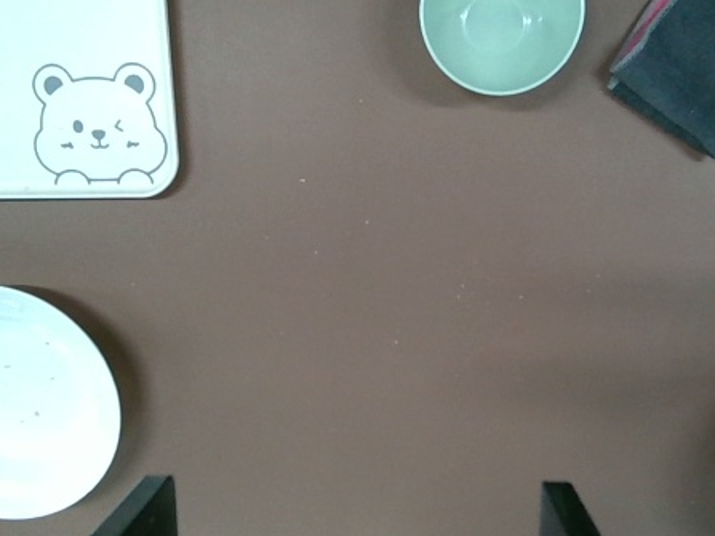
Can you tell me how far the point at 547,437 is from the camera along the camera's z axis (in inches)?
22.14

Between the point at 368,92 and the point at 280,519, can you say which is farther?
the point at 280,519

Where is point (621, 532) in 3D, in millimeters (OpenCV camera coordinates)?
(254, 254, 574)

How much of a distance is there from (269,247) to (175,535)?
404 mm

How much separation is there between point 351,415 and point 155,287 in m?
0.21

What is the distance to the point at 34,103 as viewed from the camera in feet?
1.79

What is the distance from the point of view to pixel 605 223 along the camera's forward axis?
0.52 metres

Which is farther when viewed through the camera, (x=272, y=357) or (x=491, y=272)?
(x=272, y=357)

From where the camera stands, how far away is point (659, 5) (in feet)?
1.55

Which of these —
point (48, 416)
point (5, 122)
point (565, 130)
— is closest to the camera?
point (565, 130)

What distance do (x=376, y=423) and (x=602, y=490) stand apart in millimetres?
224

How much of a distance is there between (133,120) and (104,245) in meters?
0.11

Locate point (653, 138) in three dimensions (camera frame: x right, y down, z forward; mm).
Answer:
(248, -109, 499)

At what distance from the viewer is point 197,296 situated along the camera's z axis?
1.865 feet

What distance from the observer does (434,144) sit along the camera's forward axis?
0.52m

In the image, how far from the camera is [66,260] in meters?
0.57

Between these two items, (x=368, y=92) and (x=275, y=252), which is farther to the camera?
(x=275, y=252)

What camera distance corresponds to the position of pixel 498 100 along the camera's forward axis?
50.7 cm

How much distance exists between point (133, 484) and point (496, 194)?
44.2 centimetres

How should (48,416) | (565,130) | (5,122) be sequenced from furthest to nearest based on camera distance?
(48,416)
(5,122)
(565,130)

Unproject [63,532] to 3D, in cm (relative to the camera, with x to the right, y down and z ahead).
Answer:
(-29.2, 26.3, 63.3)

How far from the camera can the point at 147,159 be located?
21.42 inches

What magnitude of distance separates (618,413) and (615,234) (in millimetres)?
167
